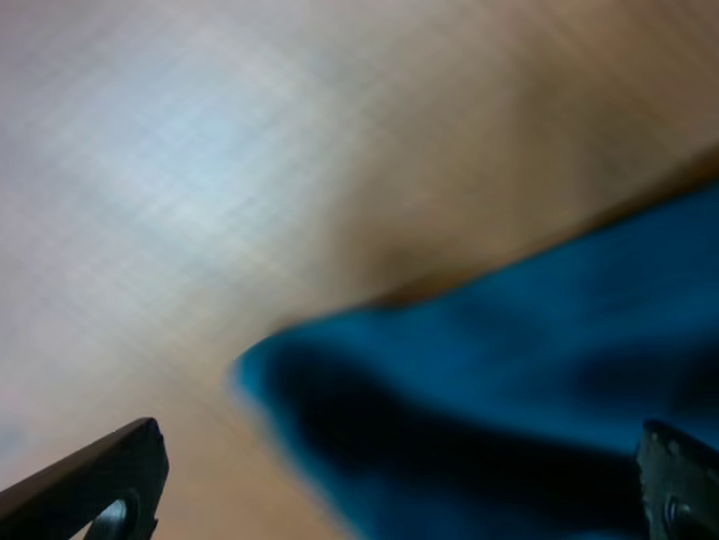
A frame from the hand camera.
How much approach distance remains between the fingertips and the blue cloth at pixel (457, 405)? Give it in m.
Roughly 0.04 m
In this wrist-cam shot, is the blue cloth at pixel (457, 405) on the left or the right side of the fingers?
Right
